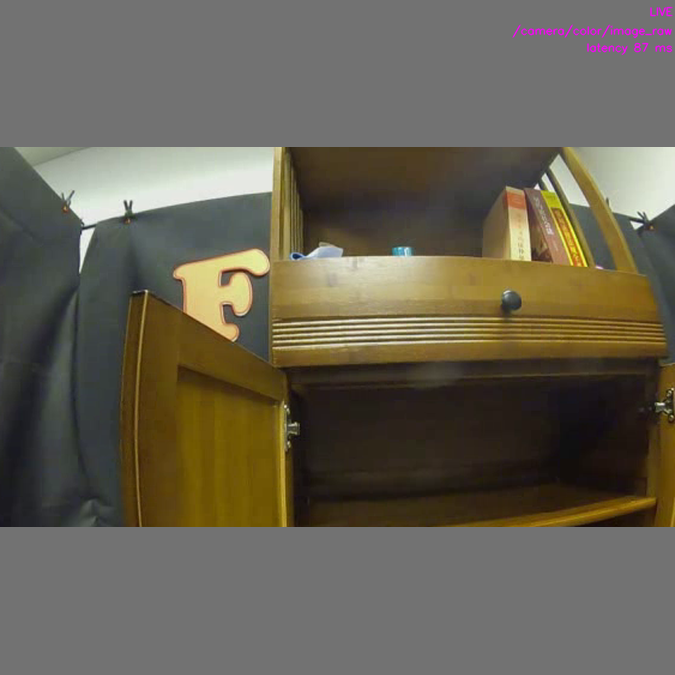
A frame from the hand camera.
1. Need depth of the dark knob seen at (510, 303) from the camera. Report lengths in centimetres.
Somewhere near 43.5 cm.
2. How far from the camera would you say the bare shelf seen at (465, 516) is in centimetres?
I'd say 45.9 cm.
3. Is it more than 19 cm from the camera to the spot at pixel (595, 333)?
Yes.
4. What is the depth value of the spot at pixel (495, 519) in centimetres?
The camera is 43.1 cm from the spot at pixel (495, 519).
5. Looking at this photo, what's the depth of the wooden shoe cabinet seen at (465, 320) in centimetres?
Maybe 44.0 cm.
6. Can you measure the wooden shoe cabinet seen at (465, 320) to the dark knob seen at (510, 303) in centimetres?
They're about 6.4 cm apart.
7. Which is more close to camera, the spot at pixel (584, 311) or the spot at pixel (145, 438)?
The spot at pixel (145, 438).
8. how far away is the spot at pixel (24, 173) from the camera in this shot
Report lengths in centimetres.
It's roughly 64.8 cm from the lens.
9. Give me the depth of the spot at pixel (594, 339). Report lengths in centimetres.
Estimated at 43.8 cm.
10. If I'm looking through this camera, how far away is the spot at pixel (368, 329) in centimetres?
Roughly 43.5 cm.
